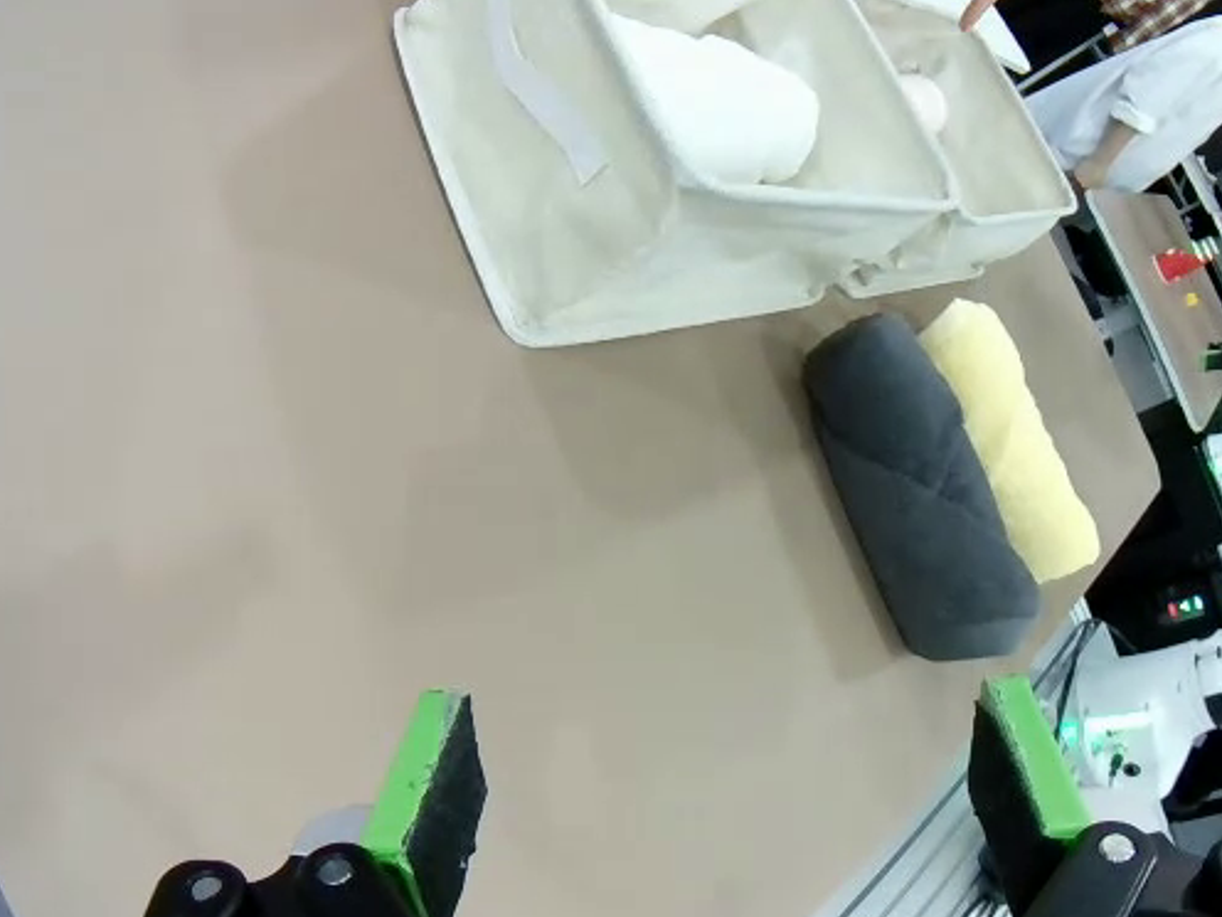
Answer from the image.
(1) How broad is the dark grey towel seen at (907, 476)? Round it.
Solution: ~0.08 m
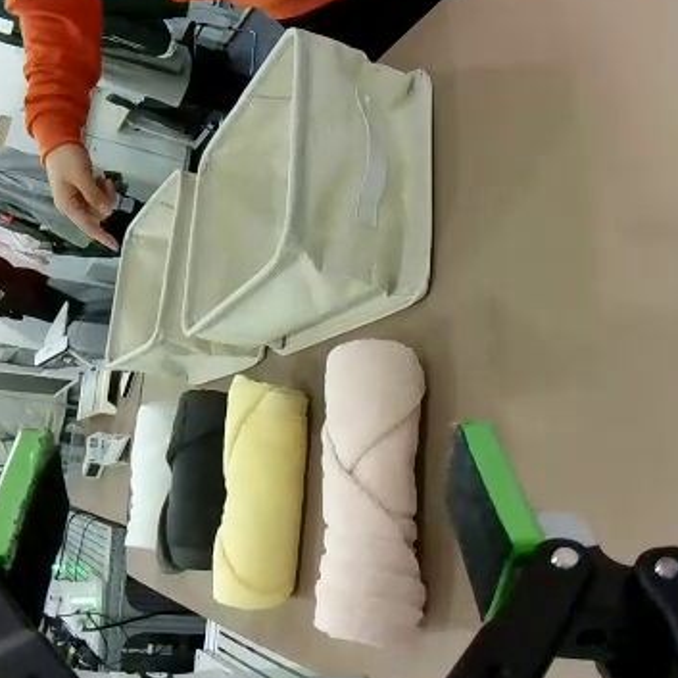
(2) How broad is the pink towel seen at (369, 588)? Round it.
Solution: ~0.07 m
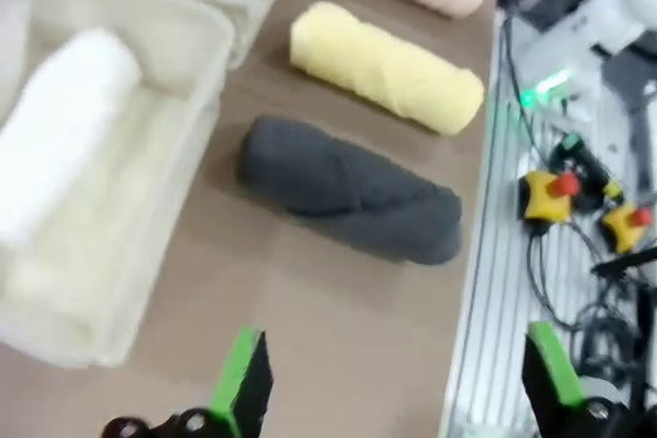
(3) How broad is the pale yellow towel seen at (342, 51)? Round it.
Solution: ~0.07 m
